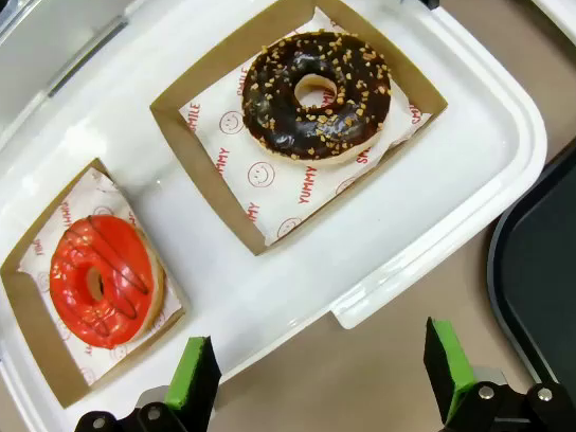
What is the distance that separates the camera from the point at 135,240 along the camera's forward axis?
22.9cm

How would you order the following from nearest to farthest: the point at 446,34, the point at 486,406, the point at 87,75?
the point at 486,406, the point at 446,34, the point at 87,75

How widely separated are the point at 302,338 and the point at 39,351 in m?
0.21

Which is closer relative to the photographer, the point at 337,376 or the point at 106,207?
the point at 337,376

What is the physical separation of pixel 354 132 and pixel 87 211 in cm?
19.6

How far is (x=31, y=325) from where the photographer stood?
254 mm

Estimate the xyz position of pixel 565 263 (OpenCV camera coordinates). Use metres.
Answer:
(0.185, 0.031, 0.208)

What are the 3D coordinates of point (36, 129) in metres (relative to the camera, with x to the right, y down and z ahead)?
(-0.236, -0.082, 0.301)

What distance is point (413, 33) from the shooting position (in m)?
0.24

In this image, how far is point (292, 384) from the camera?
234mm

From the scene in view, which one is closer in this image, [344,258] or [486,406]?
[486,406]

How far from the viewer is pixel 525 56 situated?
231 millimetres

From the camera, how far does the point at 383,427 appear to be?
21.8 cm

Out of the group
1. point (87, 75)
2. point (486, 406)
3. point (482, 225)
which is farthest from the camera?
point (87, 75)

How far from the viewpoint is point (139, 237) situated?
0.23 meters

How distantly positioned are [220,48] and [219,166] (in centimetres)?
8.2

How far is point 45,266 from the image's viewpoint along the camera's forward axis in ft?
0.90

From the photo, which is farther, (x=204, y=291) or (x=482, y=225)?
(x=204, y=291)

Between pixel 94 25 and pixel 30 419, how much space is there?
342mm

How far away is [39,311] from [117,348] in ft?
0.28

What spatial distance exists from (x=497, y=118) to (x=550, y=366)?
16.9 centimetres

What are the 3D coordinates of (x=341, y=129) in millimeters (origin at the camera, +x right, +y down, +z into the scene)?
(30, -48, 210)

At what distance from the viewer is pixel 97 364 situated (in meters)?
0.26
